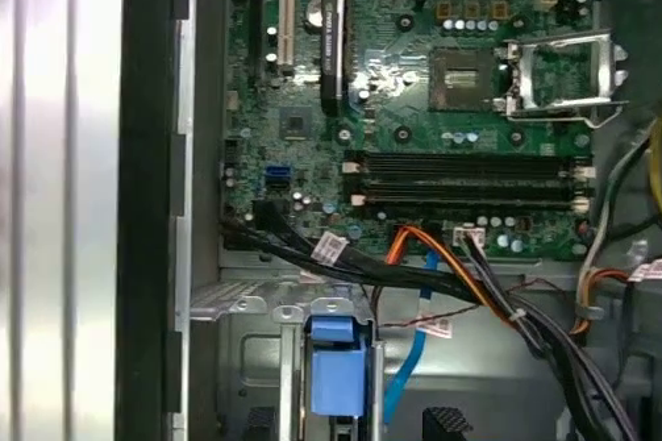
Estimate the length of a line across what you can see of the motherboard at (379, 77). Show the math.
True span: about 24.2 cm
Edge pixels: (227, 73), (592, 84)
Span in pixels = sqrt((592 - 227)^2 + (84 - 73)^2) = 365 px
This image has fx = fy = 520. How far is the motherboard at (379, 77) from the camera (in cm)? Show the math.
Distance from the camera = focal length * true span / span in pixels = 520 * 24.2 / 365 = 34.5 cm
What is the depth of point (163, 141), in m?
0.196
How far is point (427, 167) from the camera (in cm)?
34.2
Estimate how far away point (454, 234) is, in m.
0.326
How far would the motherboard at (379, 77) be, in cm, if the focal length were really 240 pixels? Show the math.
Distance from the camera = focal length * true span / span in pixels = 240 * 24.2 / 365 = 15.9 cm
